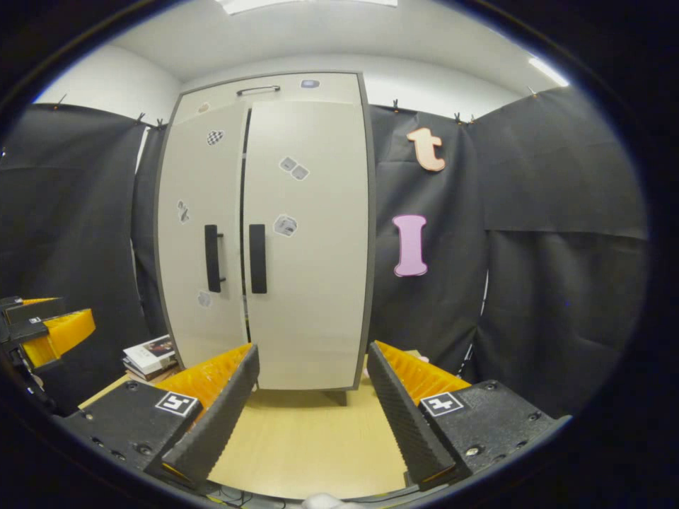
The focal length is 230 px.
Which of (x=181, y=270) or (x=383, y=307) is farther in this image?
(x=383, y=307)

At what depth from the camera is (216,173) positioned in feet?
1.303

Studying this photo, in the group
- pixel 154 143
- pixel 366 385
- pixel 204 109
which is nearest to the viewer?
pixel 204 109

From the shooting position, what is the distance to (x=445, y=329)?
1.070 meters

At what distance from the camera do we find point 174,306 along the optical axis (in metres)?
0.431

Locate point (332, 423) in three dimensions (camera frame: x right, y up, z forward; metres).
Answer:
(0.001, -0.520, 0.455)

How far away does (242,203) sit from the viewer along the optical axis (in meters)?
0.413

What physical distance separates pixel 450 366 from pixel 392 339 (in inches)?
19.86

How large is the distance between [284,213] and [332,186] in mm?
114

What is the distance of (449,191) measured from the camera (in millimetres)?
991

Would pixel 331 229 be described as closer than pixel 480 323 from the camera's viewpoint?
Yes

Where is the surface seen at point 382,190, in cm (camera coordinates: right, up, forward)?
(20.7, 33.4, 100.7)

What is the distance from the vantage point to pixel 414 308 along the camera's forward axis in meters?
1.054

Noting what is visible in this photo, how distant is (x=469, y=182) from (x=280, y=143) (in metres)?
0.991

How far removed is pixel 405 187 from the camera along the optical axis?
3.292ft

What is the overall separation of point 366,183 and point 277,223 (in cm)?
20.4

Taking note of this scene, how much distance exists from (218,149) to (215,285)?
33.4cm

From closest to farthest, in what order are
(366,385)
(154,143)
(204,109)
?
1. (204,109)
2. (366,385)
3. (154,143)

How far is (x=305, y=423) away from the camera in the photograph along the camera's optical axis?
1.465ft

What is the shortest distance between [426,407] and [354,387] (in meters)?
0.570

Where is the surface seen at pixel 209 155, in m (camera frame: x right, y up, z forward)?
(-0.275, 0.251, 0.392)

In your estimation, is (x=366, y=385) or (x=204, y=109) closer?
(x=204, y=109)

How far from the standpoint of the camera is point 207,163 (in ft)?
1.293
